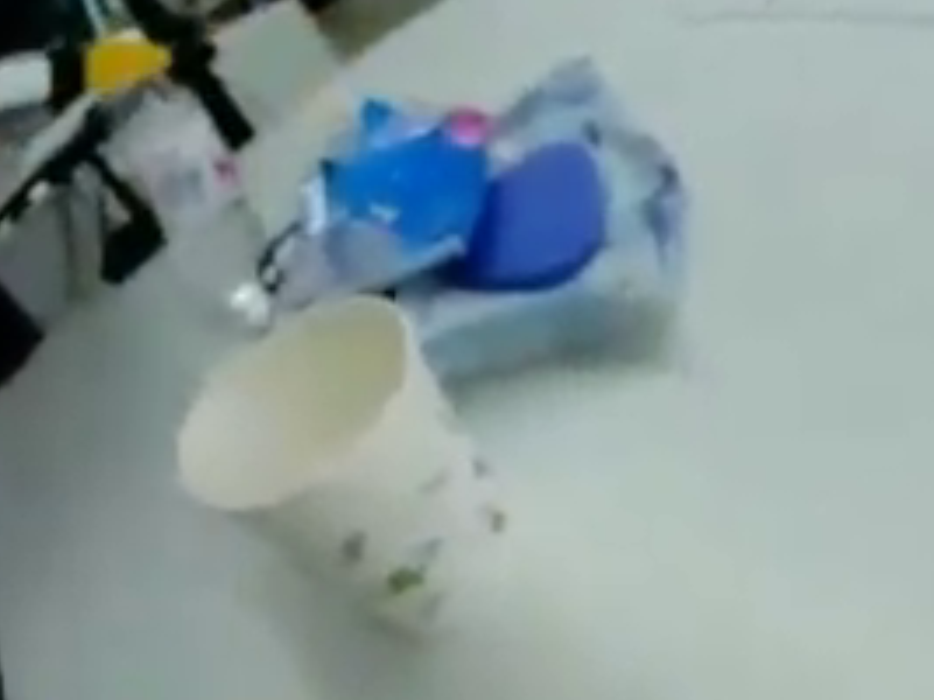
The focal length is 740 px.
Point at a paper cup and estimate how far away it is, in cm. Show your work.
Pixel: (299, 393)
Opposite edges: (228, 360), (499, 534)
Apparent size = √((499 - 228)² + (534 - 360)²) = 322 px
True size ≈ 9.0 cm
Distance = focal length · true size / apparent size = 740 · 9.0 / 322 = 20.7 cm
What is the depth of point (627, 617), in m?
0.186
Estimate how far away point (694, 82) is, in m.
0.363
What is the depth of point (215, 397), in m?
0.197
